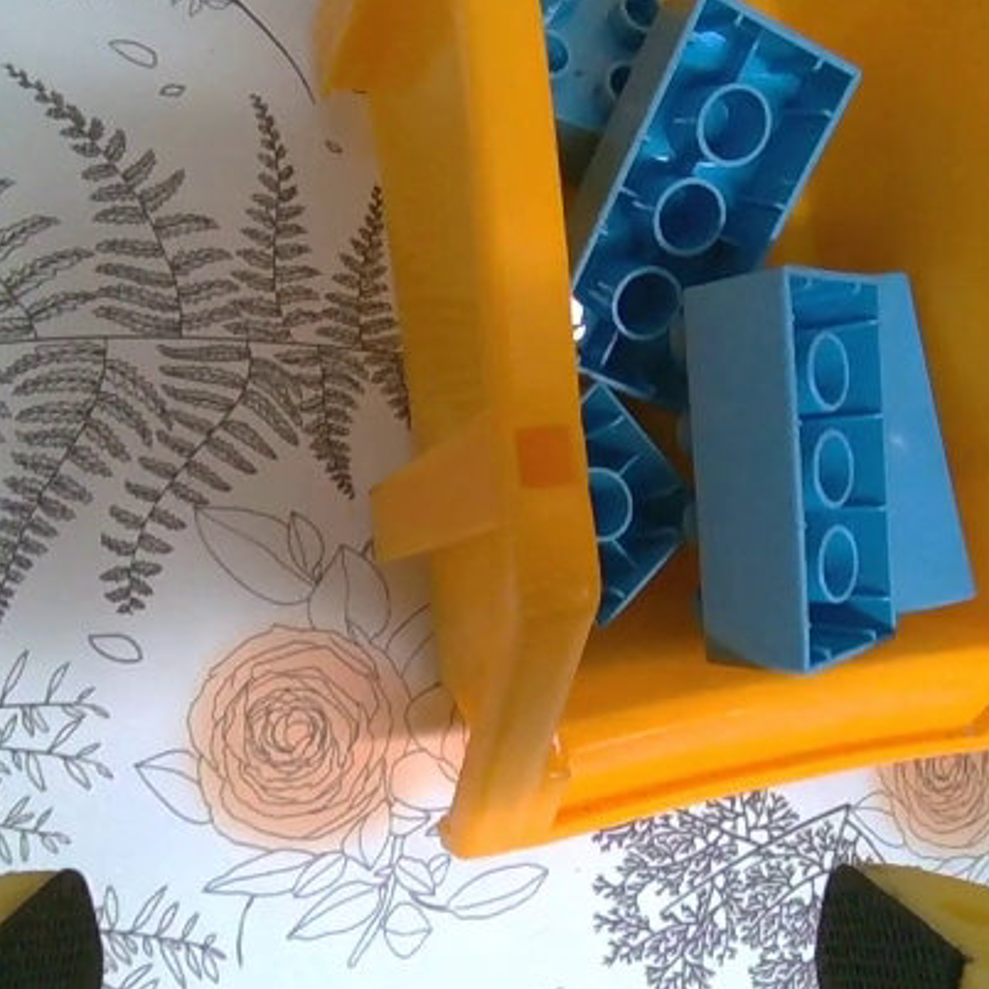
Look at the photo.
Can you tell me which way the gripper should slide sideways to line up with the blue brick at (729, 111)? Format: JSON
Answer:
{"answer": "right"}
As seen in this image, should the gripper go up or down to move away from the blue brick at (729, 111)? Format: JSON
Answer:
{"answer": "down"}
fingertips past the blue brick at (729, 111) after moving the gripper 0.07 m forward? Format: JSON
Answer:
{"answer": false}
